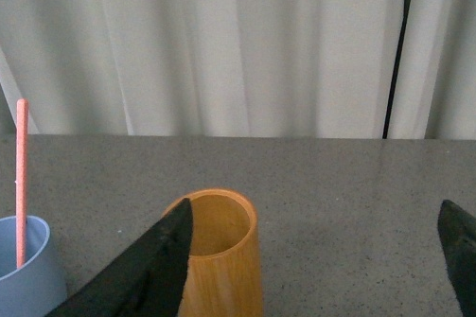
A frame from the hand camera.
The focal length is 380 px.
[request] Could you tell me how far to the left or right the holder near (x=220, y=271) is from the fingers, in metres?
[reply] left by 0.050 m
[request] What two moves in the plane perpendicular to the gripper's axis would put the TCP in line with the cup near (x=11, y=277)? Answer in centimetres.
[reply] left by 21.4 cm / down by 17.7 cm
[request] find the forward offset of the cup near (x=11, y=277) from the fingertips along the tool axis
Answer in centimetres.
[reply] approximately 11.4 cm
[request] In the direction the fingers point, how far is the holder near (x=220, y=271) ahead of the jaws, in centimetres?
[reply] approximately 11.1 cm
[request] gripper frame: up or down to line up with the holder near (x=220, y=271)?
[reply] down
